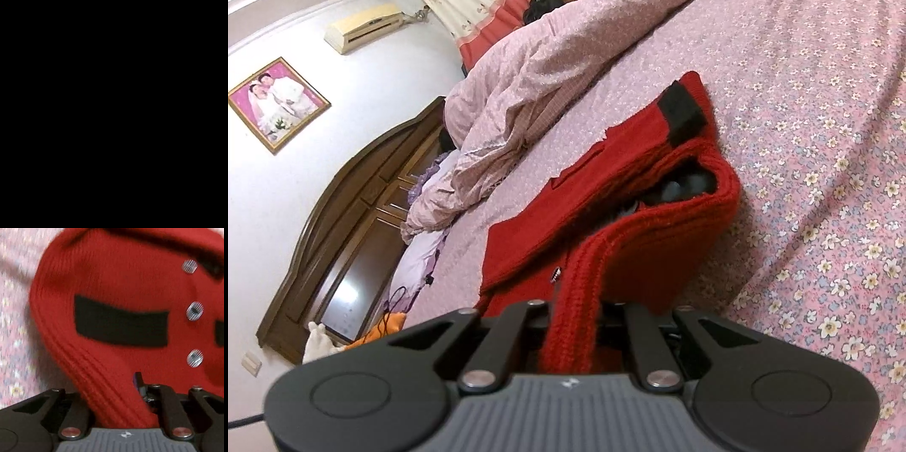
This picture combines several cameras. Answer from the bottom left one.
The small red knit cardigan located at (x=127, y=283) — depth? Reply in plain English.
In this image, the depth of the small red knit cardigan located at (x=127, y=283) is roughly 0.210 metres.
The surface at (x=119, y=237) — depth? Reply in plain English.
In this image, the depth of the surface at (x=119, y=237) is roughly 0.223 metres.
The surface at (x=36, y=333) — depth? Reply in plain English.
In this image, the depth of the surface at (x=36, y=333) is roughly 0.158 metres.
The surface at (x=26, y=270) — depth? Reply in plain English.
In this image, the depth of the surface at (x=26, y=270) is roughly 0.174 metres.
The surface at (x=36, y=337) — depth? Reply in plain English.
In this image, the depth of the surface at (x=36, y=337) is roughly 0.156 metres.
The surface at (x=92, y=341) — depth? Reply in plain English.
In this image, the depth of the surface at (x=92, y=341) is roughly 0.171 metres.
